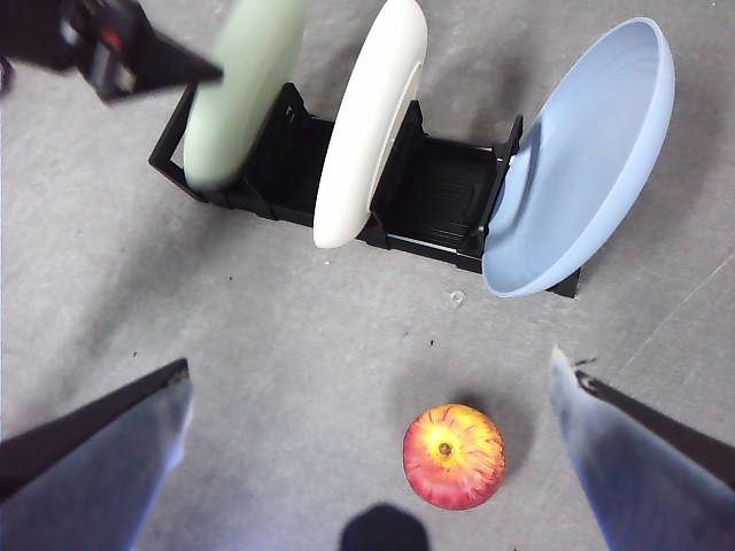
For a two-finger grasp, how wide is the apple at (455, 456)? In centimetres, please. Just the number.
6.8
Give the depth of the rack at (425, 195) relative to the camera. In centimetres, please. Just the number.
48.4
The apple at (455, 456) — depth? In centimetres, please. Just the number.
34.8
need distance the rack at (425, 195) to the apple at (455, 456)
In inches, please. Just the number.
9.4
